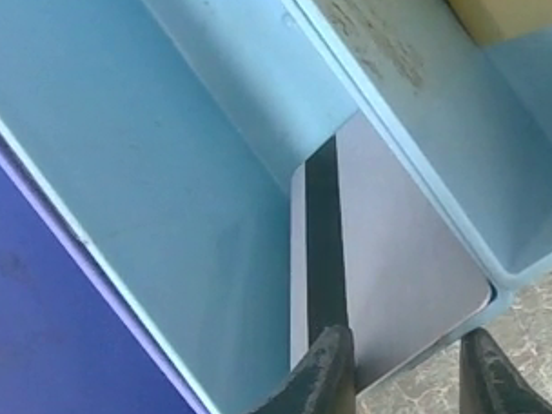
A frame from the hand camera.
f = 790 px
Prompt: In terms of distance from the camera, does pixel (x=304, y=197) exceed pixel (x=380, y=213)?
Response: Yes.

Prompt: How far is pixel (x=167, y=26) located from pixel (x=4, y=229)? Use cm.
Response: 8.1cm.

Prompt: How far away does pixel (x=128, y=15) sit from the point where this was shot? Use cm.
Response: 22.7cm.

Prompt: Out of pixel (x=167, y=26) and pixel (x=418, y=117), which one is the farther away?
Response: Pixel (x=167, y=26).

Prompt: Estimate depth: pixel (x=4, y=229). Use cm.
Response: 25.7cm.

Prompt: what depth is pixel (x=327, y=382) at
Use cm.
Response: 11.0cm.

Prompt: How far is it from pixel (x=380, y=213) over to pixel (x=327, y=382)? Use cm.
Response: 6.6cm.

